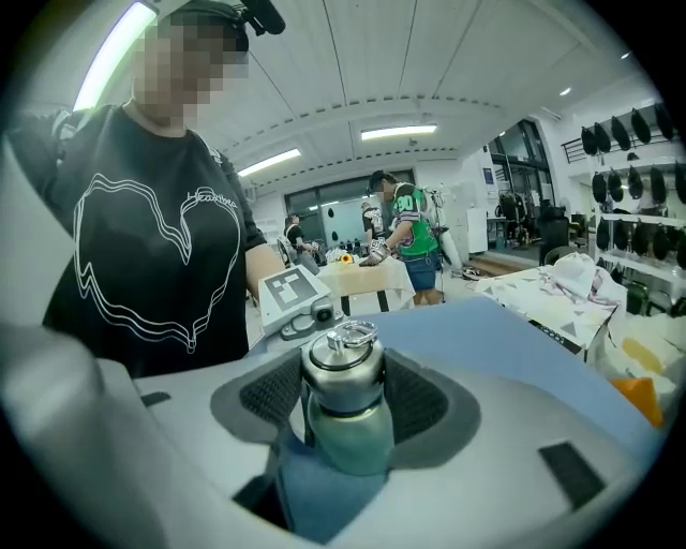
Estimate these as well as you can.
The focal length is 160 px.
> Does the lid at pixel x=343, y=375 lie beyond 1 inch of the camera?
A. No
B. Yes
B
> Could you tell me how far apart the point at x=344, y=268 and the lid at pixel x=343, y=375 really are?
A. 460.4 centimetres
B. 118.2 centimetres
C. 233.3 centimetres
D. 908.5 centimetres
B
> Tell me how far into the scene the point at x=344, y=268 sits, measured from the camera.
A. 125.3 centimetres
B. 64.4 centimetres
A
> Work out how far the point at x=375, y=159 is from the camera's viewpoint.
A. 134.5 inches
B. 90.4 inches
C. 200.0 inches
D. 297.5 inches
A
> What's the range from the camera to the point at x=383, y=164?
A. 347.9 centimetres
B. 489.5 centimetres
A
